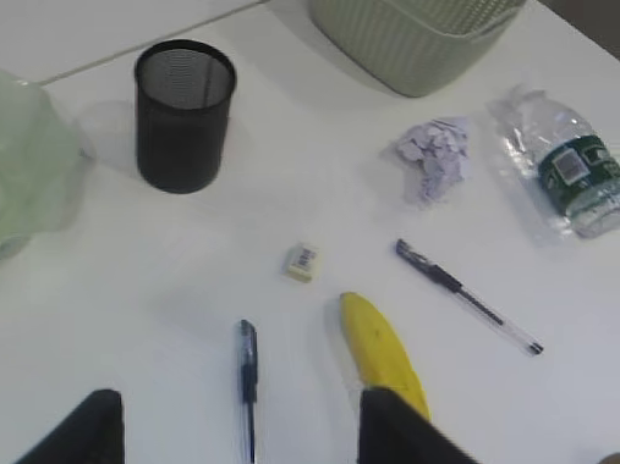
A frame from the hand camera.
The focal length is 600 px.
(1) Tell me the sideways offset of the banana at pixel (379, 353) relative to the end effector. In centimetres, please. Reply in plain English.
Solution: The left/right gap between the gripper fingers and the banana at pixel (379, 353) measures 10.7 cm right.
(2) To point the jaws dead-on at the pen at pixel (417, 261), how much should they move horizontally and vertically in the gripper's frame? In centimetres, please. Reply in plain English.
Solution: The in-plane displacement from the gripper axis to the pen at pixel (417, 261) amounts to 15.9 cm right and 10.9 cm down.
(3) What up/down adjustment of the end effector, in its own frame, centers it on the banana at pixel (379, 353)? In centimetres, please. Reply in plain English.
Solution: The gripper's vertical error to the banana at pixel (379, 353), expressed in its own frame, is 14.6 cm down.
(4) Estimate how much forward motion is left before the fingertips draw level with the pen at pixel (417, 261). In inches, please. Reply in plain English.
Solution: The pen at pixel (417, 261) lies ahead of the gripper tips, along the gripper axis, by 15.8 in.
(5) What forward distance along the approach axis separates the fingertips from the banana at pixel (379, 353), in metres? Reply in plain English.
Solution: The remaining forward travel before the fingers are even with the banana at pixel (379, 353) is 0.300 m.
